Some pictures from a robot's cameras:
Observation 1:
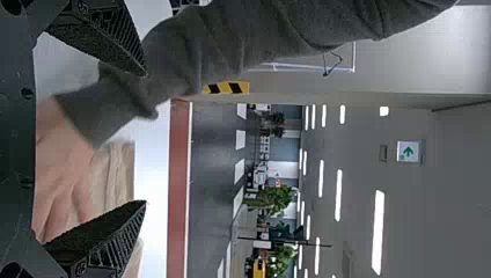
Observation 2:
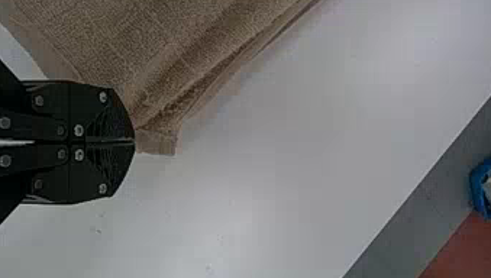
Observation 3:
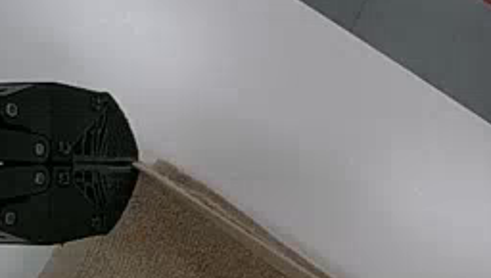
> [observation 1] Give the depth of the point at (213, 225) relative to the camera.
4.47m
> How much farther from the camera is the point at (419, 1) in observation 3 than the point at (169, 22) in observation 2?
1.48m
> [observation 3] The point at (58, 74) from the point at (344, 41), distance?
0.22m
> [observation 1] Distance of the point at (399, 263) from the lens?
3.21m
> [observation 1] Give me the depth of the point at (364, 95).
2.12m
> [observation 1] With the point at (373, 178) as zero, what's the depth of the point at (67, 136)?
-3.94m
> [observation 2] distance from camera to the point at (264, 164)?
0.31m
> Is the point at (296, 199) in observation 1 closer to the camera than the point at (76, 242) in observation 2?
no
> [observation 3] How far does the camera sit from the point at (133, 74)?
0.28m
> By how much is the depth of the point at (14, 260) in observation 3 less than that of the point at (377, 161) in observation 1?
3.83m
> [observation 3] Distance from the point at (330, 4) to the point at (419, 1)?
0.45m
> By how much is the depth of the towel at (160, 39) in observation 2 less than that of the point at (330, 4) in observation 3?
1.31m
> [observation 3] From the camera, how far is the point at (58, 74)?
0.27m
